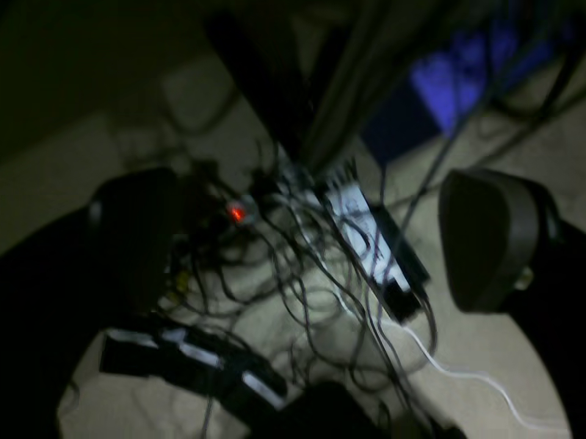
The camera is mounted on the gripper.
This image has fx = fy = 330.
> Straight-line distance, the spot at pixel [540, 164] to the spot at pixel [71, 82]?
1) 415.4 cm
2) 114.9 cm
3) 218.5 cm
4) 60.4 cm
4
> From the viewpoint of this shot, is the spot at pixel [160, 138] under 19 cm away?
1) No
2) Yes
1
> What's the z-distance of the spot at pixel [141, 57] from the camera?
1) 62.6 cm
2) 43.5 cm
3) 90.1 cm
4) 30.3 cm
2
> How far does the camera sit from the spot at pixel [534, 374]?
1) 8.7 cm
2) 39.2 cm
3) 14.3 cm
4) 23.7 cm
2
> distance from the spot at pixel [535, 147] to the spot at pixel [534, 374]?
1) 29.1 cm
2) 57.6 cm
1
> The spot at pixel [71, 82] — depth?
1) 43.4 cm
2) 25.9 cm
1
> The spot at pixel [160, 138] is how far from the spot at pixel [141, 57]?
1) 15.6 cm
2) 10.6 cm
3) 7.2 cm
2
